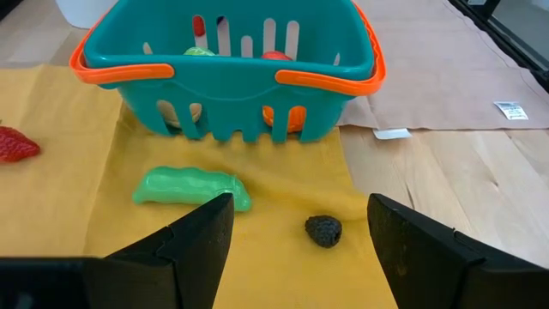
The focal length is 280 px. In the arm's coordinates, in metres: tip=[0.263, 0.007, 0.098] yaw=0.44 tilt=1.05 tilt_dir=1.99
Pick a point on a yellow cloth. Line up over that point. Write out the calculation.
Yellow cloth: at (285, 274)
Where the gripper would land: (286, 285)
Offset right in the image ≈ -0.001 m
Offset up in the image ≈ 0.008 m
Image right, in the arm's axes = (cos(yaw), sin(yaw)) = (cos(0.44), sin(0.44)) = (0.905, 0.426)
Image up, in the arm's axes = (-sin(yaw), cos(yaw)) = (-0.426, 0.905)
Move = offset right * image right + offset up * image up = -0.001 * (0.905, 0.426) + 0.008 * (-0.426, 0.905) = (-0.004, 0.007) m
New position = tip + move = (0.263, 0.007) + (-0.004, 0.007) = (0.259, 0.014) m
Distance to move = sqrt((-0.004)^2 + 0.007^2) = 0.008 m
Lined up before the move (within 0.02 m)? 0.008 < 0.02, so yes
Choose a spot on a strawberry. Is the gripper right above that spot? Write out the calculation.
Strawberry: at (20, 148)
Where the gripper would land: (286, 285)
Offset right in the image ≈ -0.231 m
Offset up in the image ≈ 0.105 m
Image right, in the arm's axes = (cos(yaw), sin(yaw)) = (cos(0.44), sin(0.44)) = (0.905, 0.426)
Image up, in the arm's axes = (-sin(yaw), cos(yaw)) = (-0.426, 0.905)
Move = offset right * image right + offset up * image up = -0.231 * (0.905, 0.426) + 0.105 * (-0.426, 0.905) = (-0.254, -0.003) m
New position = tip + move = (0.263, 0.007) + (-0.254, -0.003) = (0.009, 0.004) m
Distance to move = sqrt((-0.254)^2 + (-0.003)^2) = 0.254 m
Lined up (within 0.02 m)? 0.254 >= 0.02, so no
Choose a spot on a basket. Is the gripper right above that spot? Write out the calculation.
Basket: at (237, 85)
Where the gripper would land: (286, 285)
Offset right in the image ≈ -0.036 m
Offset up in the image ≈ 0.102 m
Image right, in the arm's axes = (cos(yaw), sin(yaw)) = (cos(0.44), sin(0.44)) = (0.905, 0.426)
Image up, in the arm's axes = (-sin(yaw), cos(yaw)) = (-0.426, 0.905)
Move = offset right * image right + offset up * image up = -0.036 * (0.905, 0.426) + 0.102 * (-0.426, 0.905) = (-0.076, 0.077) m
New position = tip + move = (0.263, 0.007) + (-0.076, 0.077) = (0.187, 0.084) m
Distance to move = sqrt((-0.076)^2 + 0.077^2) = 0.108 m
Lined up (within 0.02 m)? 0.108 >= 0.02, so no
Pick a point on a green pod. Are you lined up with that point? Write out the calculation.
Green pod: at (187, 184)
Where the gripper would land: (286, 285)
Offset right in the image ≈ -0.075 m
Offset up in the image ≈ 0.065 m
Image right, in the arm's axes = (cos(yaw), sin(yaw)) = (cos(0.44), sin(0.44)) = (0.905, 0.426)
Image up, in the arm's axes = (-sin(yaw), cos(yaw)) = (-0.426, 0.905)
Move = offset right * image right + offset up * image up = -0.075 * (0.905, 0.426) + 0.065 * (-0.426, 0.905) = (-0.096, 0.027) m
New position = tip + move = (0.263, 0.007) + (-0.096, 0.027) = (0.167, 0.034) m
Distance to move = sqrt((-0.096)^2 + 0.027^2) = 0.100 m
Lined up (within 0.02 m)? 0.100 >= 0.02, so no
